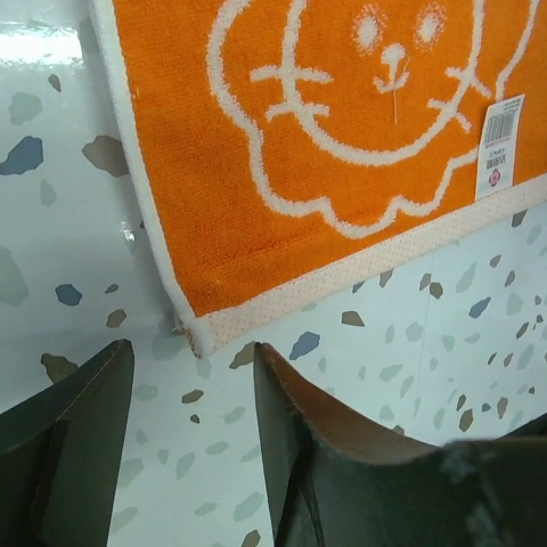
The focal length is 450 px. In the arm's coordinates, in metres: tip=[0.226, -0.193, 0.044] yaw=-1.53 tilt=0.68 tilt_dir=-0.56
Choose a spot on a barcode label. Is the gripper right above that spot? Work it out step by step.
Barcode label: pixel (500, 124)
Spot straight below the gripper: (158, 315)
Error right in the picture ≈ 0.180 m
Error up in the picture ≈ 0.077 m
Picture right, in the arm's axes = (cos(yaw), sin(yaw)) = (cos(-1.53), sin(-1.53)) = (0.041, -0.999)
Picture up, in the arm's axes = (-sin(yaw), cos(yaw)) = (0.999, 0.041)
Move = error right * picture right + error up * picture up = 0.180 * (0.041, -0.999) + 0.077 * (0.999, 0.041) = (0.084, -0.177) m
Goal = tip + move = (0.226, -0.193) + (0.084, -0.177) = (0.310, -0.370) m
Length of the move = sqrt(0.084^2 + (-0.177)^2) = 0.196 m
Lined up (within 0.02 m)? 0.196 >= 0.02, so no
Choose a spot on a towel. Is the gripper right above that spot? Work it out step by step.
Towel: pixel (313, 143)
Spot straight below the gripper: (158, 315)
Error right in the picture ≈ 0.065 m
Error up in the picture ≈ 0.066 m
Picture right, in the arm's axes = (cos(yaw), sin(yaw)) = (cos(-1.53), sin(-1.53)) = (0.041, -0.999)
Picture up, in the arm's axes = (-sin(yaw), cos(yaw)) = (0.999, 0.041)
Move = error right * picture right + error up * picture up = 0.065 * (0.041, -0.999) + 0.066 * (0.999, 0.041) = (0.069, -0.062) m
Goal = tip + move = (0.226, -0.193) + (0.069, -0.062) = (0.295, -0.255) m
Length of the move = sqrt(0.069^2 + (-0.062)^2) = 0.093 m
Lined up (within 0.02 m)? 0.093 >= 0.02, so no
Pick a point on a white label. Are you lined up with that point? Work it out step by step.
White label: pixel (496, 160)
Spot straight below the gripper: (158, 315)
Error right in the picture ≈ 0.183 m
Error up in the picture ≈ 0.060 m
Picture right, in the arm's axes = (cos(yaw), sin(yaw)) = (cos(-1.53), sin(-1.53)) = (0.041, -0.999)
Picture up, in the arm's axes = (-sin(yaw), cos(yaw)) = (0.999, 0.041)
Move = error right * picture right + error up * picture up = 0.183 * (0.041, -0.999) + 0.060 * (0.999, 0.041) = (0.067, -0.180) m
Goal = tip + move = (0.226, -0.193) + (0.067, -0.180) = (0.293, -0.373) m
Length of the move = sqrt(0.067^2 + (-0.180)^2) = 0.192 m
Lined up (within 0.02 m)? 0.192 >= 0.02, so no
